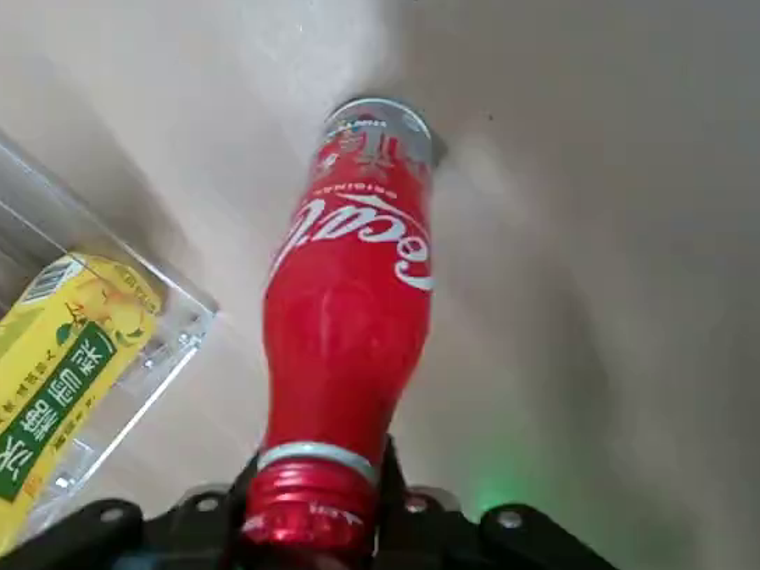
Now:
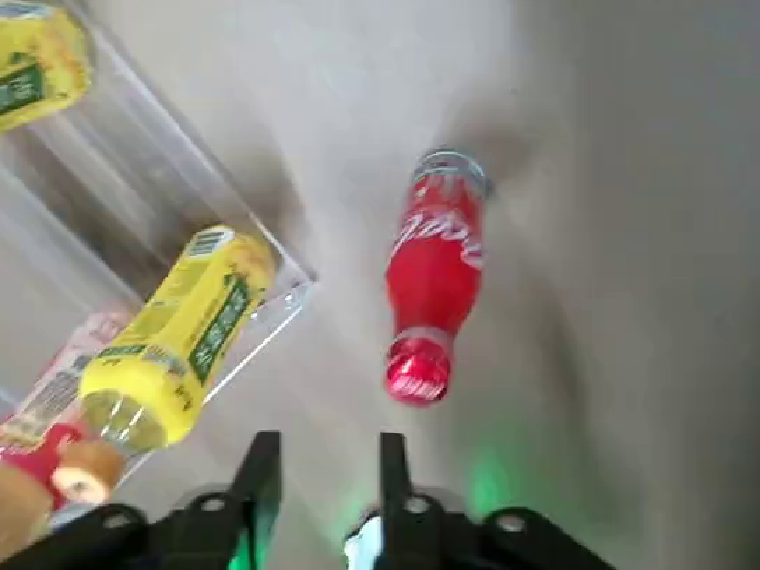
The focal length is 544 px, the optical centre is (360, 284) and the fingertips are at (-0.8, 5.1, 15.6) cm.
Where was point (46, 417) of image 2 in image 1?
out of view
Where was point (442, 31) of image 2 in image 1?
out of view
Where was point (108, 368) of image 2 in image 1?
out of view
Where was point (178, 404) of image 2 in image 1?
out of view
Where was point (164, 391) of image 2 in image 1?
out of view
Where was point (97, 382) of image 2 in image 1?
out of view
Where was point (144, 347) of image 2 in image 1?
out of view
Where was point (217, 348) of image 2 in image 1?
[45, 436]
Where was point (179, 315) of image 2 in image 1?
out of view
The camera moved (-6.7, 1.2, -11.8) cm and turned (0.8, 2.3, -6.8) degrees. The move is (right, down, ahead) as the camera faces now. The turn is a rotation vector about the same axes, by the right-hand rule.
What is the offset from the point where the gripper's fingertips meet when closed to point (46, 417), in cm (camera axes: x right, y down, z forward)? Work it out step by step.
In image 1: out of view, so can't triangulate
Depth by eye ≈ 32.4 cm
Right of the camera ≈ -18.9 cm
Down from the camera ≈ 8.0 cm
From the fingertips = (right, down, depth) − fingertips = (-18.9, 8.0, 32.4) − (-0.8, 5.1, 15.6) = (-18.1, 2.9, 16.8) cm
Between the fingers? no
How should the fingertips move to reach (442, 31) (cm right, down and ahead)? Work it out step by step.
In image 1: out of view, so can't triangulate
Depth by eye ≈ 31.7 cm
Right of the camera ≈ 4.8 cm
Down from the camera ≈ -14.9 cm
From the fingertips = (right, down, depth) − fingertips = (4.8, -14.9, 31.7) − (-0.8, 5.1, 15.6) = (5.6, -20.0, 16.1) cm
Between the fingers? no
